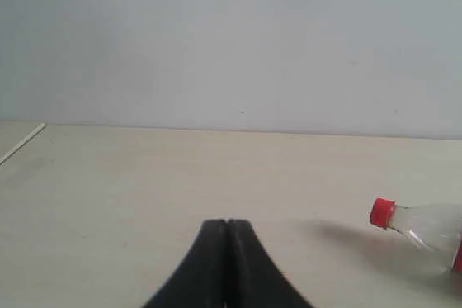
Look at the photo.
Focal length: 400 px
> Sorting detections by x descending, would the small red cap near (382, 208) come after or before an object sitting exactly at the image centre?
before
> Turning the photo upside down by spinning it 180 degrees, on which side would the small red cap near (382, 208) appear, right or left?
left
